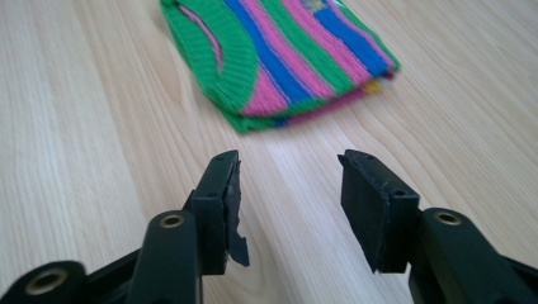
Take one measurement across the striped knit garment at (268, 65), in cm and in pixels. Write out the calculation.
Real span ≈ 14.2 cm
Opposite edges: (189, 65), (399, 65)
Apparent span = 399 - 189 = 210 px
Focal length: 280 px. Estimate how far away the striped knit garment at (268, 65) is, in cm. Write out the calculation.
Depth = focal length × real span / apparent span = 280 × 14.2 / 210 = 18.9 cm
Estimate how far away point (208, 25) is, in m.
0.197
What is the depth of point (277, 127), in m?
0.176
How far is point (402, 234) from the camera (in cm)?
7.1
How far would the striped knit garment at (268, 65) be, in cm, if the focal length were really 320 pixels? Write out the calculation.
Depth = focal length × real span / apparent span = 320 × 14.2 / 210 = 21.6 cm
